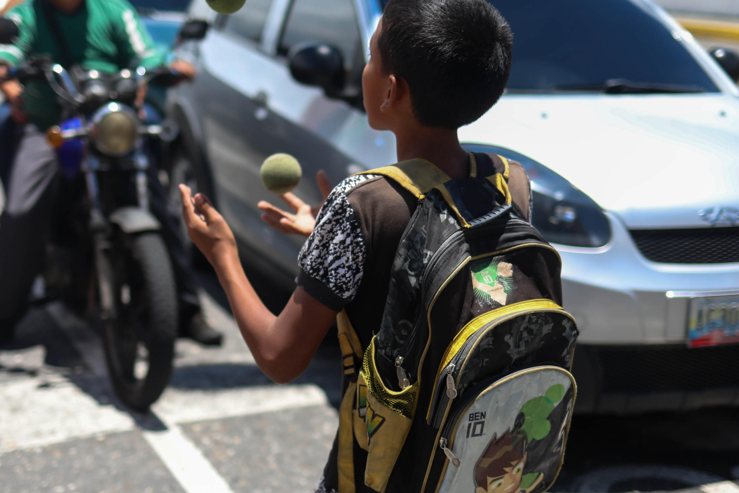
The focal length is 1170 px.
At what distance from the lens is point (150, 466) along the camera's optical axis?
4004 mm

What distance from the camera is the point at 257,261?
548 centimetres

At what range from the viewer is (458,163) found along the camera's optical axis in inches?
74.6

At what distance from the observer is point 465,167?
1.90 metres

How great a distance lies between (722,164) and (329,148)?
1.49 meters

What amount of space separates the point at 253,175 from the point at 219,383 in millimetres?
1120

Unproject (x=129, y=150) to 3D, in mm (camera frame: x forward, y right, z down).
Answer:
(4715, -976, -390)

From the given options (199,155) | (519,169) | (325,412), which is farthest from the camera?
(199,155)

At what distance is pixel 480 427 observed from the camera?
5.90ft

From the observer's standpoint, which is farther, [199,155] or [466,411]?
[199,155]

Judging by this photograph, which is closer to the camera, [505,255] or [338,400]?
[505,255]

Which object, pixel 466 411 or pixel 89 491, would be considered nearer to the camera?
pixel 466 411

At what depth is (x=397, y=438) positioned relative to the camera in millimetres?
1806

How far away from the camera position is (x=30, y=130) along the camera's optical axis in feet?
16.7

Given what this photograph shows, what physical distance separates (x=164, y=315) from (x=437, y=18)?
2737mm

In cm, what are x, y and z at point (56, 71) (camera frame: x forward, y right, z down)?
(480, -130, -73)

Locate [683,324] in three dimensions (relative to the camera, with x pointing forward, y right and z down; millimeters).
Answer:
(3841, 1013, 255)

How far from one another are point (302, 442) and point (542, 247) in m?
2.54

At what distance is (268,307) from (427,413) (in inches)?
149

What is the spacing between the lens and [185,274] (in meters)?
5.01

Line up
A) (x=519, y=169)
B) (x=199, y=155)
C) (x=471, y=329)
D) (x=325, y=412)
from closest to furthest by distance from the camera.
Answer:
(x=471, y=329) < (x=519, y=169) < (x=325, y=412) < (x=199, y=155)

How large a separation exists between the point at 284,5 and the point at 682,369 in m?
2.76

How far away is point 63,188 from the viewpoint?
16.6 feet
